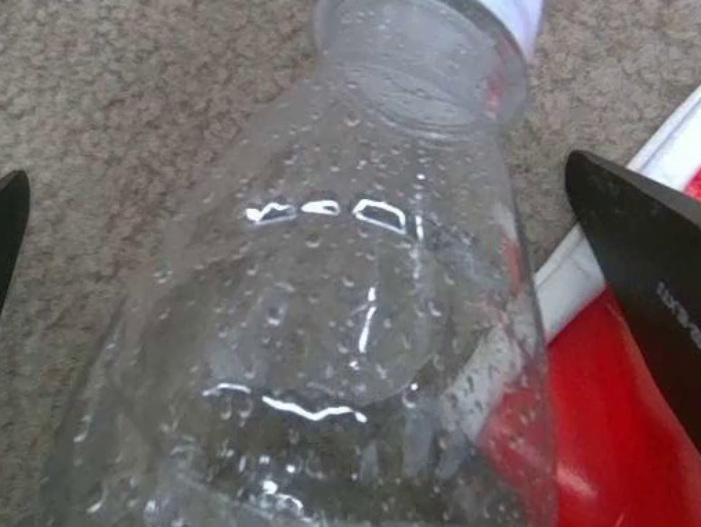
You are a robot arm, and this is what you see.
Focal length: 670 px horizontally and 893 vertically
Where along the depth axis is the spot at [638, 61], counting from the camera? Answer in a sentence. From where the picture was taken, the spot at [638, 61] is about 153 millimeters away.
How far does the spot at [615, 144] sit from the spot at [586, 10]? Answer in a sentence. The spot at [586, 10] and the spot at [615, 144] sit about 23 millimeters from each other.
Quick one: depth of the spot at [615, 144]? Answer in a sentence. The distance from the camera to the spot at [615, 144] is 151 millimeters.
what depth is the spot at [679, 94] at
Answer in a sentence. The camera sees the spot at [679, 94] at a depth of 154 millimeters.
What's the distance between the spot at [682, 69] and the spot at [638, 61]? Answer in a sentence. Measured in 3D, the distance from the spot at [682, 69] to the spot at [638, 61] is 9 millimeters.
